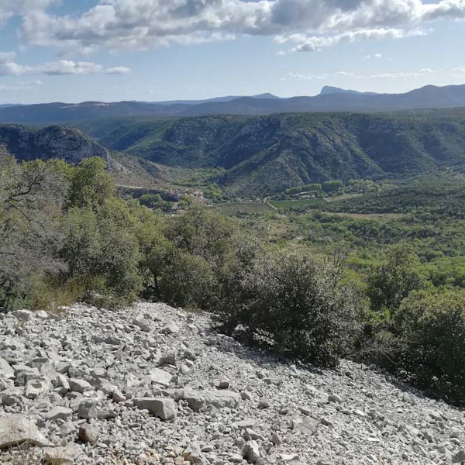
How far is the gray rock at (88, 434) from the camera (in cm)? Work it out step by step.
Opposite edges: (78, 431), (99, 437)
Physical span ≈ 29.8 cm
Apparent span = √((99 − 78)² + (437 − 431)²) = 22 px
Focal length ≈ 430 px
Depth = focal length × physical span ÷ apparent span = 430 × 29.8 ÷ 22 = 582.5 cm
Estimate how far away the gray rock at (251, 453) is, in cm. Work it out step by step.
Opposite edges: (251, 440), (251, 463)
Physical span ≈ 34.3 cm
Apparent span = 463 − 440 = 23 px
Depth = focal length × physical span ÷ apparent span = 430 × 34.3 ÷ 23 = 641.3 cm
